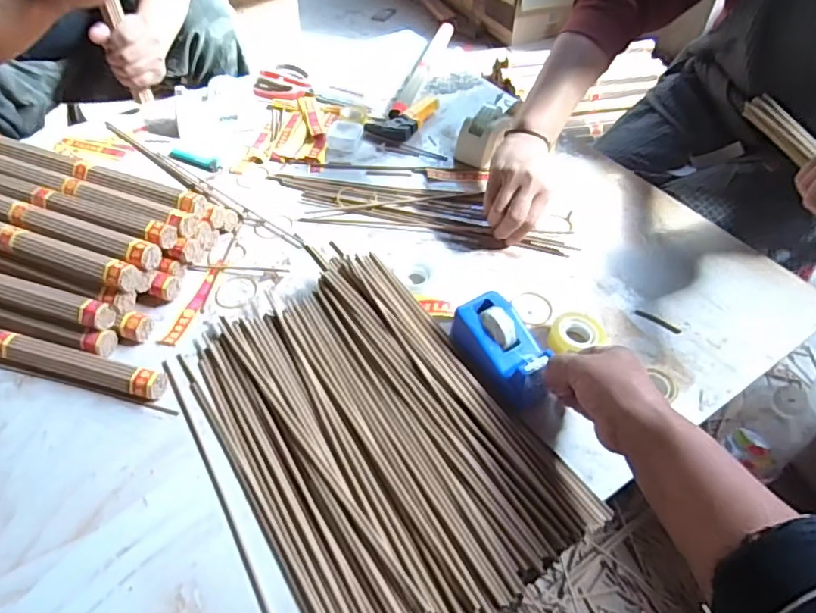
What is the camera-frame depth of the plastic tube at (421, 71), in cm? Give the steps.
Edge pixels: (452, 23), (396, 110)
Real size parallel to the image plane ≈ 16.8 cm
Size in the image = sqrt((452 - 396)^2 + (110 - 23)^2) = 103 px
Focal length ≈ 560 px
Distance from the camera = focal length * real size / size in the image = 560 * 16.8 / 103 = 91.3 cm
